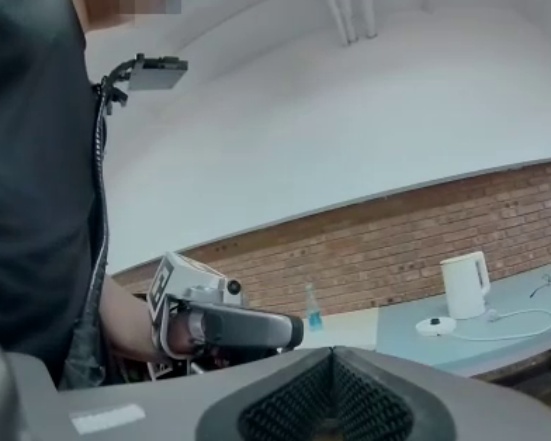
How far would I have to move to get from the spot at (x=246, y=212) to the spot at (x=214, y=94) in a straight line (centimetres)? 127.3 centimeters
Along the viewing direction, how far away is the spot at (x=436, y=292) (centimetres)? 94.3 centimeters
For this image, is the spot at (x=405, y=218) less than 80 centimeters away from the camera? No
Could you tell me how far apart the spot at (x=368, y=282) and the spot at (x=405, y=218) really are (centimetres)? 45.9 centimeters
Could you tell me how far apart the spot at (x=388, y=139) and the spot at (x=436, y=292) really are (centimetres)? 97.5 centimeters
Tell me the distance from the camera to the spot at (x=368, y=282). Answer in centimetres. 114.6 centimeters
